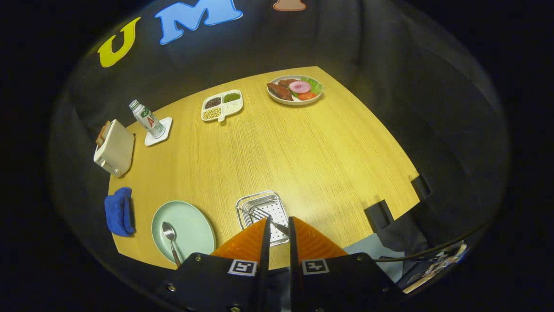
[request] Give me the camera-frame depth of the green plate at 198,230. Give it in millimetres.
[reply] About 294mm from the camera.
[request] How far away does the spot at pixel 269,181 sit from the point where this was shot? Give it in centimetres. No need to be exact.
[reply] About 37cm.
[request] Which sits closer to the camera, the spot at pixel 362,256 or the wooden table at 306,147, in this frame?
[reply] The spot at pixel 362,256, by the look of it.
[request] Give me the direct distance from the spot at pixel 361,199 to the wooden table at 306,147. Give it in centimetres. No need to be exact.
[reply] 21cm or so.
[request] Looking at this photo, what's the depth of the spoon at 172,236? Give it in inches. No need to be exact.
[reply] I'd estimate 11in.
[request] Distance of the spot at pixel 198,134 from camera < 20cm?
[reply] No.
